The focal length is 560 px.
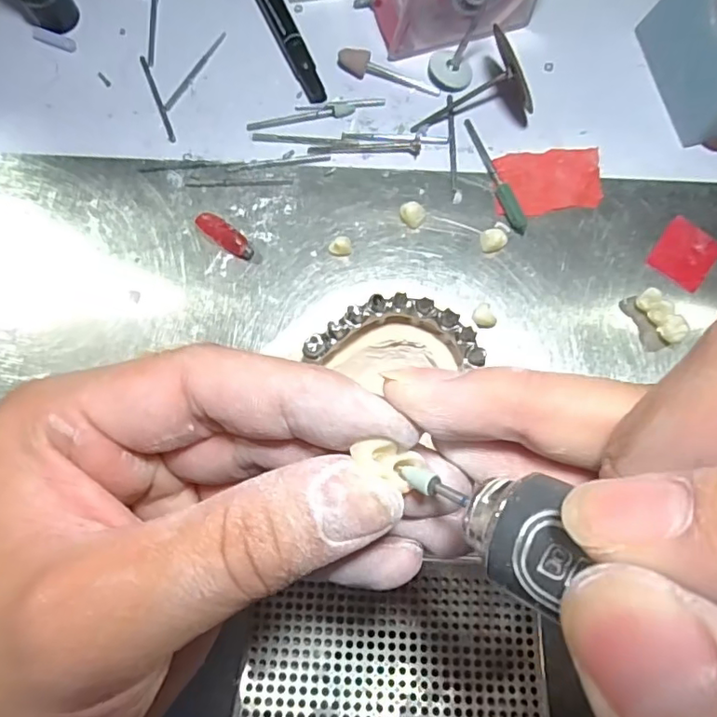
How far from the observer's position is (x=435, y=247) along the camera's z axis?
0.736 ft

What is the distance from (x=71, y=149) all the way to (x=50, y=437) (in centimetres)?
16.6

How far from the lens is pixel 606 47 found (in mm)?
243

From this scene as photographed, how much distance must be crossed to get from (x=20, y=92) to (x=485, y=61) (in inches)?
7.96

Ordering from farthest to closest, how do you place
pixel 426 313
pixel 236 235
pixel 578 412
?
pixel 236 235, pixel 426 313, pixel 578 412

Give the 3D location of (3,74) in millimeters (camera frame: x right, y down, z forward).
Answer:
(-157, -125, 247)

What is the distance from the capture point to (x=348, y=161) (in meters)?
0.233

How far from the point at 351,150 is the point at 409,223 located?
0.137ft

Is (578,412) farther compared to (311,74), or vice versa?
(311,74)

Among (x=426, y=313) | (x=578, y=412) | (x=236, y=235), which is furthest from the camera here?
(x=236, y=235)

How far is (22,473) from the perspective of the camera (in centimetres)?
11.9

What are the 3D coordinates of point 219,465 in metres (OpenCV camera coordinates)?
(-0.032, 0.025, 0.130)

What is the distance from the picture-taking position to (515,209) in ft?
0.725

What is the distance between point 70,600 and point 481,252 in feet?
0.591

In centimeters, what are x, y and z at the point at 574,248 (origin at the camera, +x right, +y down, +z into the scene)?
(8.6, -4.4, 22.4)

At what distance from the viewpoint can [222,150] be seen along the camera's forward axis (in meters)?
0.234

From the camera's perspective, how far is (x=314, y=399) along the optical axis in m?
0.109

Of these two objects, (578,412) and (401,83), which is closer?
(578,412)

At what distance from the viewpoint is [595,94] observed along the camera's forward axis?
9.36 inches

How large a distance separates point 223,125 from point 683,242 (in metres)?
0.195

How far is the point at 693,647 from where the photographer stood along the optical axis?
0.198 feet

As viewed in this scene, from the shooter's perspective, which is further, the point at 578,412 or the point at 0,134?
the point at 0,134

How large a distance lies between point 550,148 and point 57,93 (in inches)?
8.35
